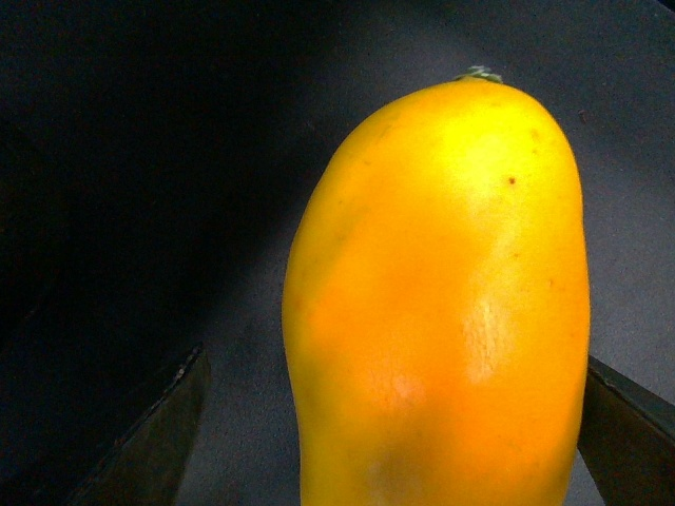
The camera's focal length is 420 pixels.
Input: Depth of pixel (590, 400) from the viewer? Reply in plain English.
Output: It's roughly 3.2 inches from the lens.
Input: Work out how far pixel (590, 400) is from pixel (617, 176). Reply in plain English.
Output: It comes to 3.3 inches.
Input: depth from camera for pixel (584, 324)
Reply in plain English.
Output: Roughly 2.9 inches from the viewpoint.
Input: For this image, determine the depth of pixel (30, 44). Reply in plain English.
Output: Depth: 5.1 inches.
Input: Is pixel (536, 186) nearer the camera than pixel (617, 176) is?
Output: yes
